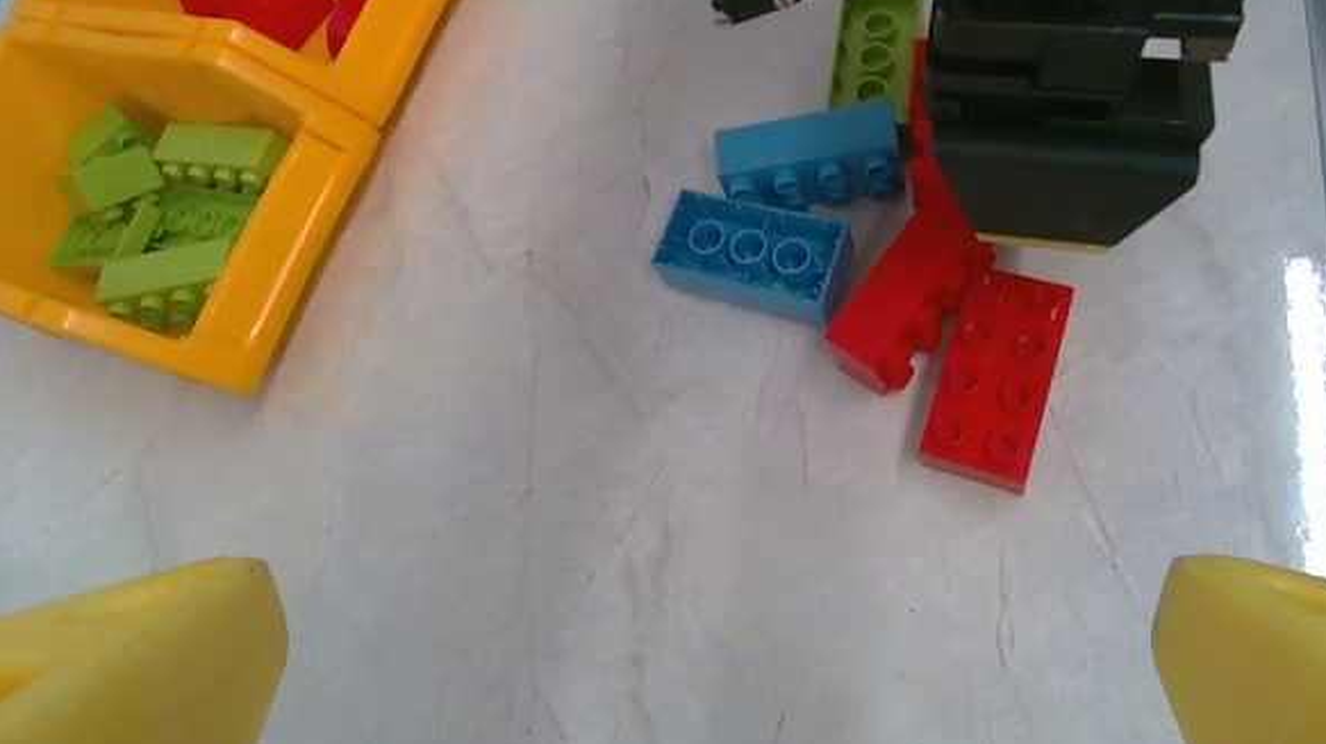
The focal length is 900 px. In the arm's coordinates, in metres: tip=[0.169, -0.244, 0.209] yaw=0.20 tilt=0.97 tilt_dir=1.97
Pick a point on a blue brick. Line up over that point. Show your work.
Blue brick: pixel (751, 255)
Where the gripper would land: (902, 690)
Offset right in the image ≈ -0.036 m
Offset up in the image ≈ 0.141 m
Image right, in the arm's axes = (cos(yaw), sin(yaw)) = (cos(0.20), sin(0.20)) = (0.980, 0.199)
Image up, in the arm's axes = (-sin(yaw), cos(yaw)) = (-0.199, 0.980)
Move = offset right * image right + offset up * image up = -0.036 * (0.980, 0.199) + 0.141 * (-0.199, 0.980) = (-0.063, 0.131) m
New position = tip + move = (0.169, -0.244) + (-0.063, 0.131) = (0.106, -0.113) m
Length of the move = sqrt((-0.063)^2 + 0.131^2) = 0.145 m
Lined up before the move (within 0.02 m)? 0.145 >= 0.02, so no
